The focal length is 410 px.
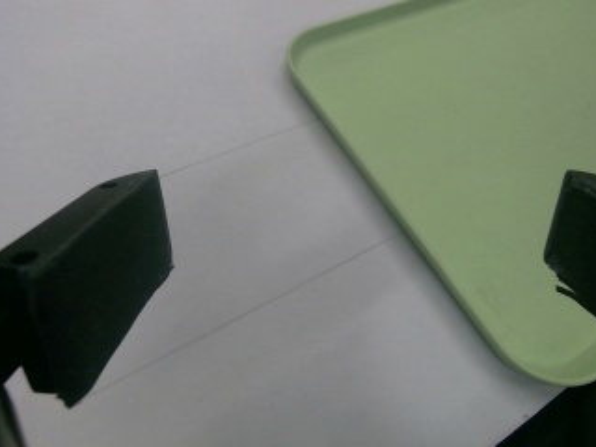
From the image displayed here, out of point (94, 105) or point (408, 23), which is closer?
point (94, 105)

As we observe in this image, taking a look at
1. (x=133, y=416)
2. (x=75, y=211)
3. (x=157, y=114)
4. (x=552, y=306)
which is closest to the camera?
(x=75, y=211)

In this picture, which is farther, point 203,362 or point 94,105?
point 94,105

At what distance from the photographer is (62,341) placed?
6.5cm

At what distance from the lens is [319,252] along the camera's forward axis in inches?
8.40

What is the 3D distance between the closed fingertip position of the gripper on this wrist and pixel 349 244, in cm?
11.1

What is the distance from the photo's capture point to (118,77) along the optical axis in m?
0.268

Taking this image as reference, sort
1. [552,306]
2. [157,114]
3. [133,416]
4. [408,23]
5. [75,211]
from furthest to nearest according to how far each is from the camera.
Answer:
[408,23]
[157,114]
[552,306]
[133,416]
[75,211]

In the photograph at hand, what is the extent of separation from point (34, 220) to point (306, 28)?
21.6 cm

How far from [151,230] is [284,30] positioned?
254 mm

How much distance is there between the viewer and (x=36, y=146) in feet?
0.787

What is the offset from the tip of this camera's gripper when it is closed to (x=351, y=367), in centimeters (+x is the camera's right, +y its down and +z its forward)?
(1.2, 7.2, 7.9)

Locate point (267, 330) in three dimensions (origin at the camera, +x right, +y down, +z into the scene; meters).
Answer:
(-0.014, 0.051, 0.193)

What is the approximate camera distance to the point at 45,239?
67 millimetres

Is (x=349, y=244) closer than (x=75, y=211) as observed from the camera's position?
No

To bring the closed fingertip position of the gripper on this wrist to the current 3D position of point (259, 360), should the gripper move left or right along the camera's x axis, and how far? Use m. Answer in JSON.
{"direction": "left", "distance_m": 0.030}

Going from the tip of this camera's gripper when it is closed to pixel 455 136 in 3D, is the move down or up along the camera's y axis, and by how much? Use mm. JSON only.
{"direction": "up", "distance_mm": 51}

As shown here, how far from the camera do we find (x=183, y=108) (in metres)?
0.257

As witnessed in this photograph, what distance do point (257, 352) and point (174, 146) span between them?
0.427 feet

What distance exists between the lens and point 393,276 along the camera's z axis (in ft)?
0.682

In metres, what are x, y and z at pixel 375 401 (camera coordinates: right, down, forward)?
(0.035, 0.080, 0.179)

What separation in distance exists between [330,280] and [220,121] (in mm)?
121

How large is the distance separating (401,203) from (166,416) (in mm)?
157

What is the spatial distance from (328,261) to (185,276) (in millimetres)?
72

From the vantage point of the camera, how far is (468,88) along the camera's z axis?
0.272 m

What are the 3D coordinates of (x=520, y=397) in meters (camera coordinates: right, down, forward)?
(0.105, 0.082, 0.181)

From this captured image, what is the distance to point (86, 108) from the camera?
254mm
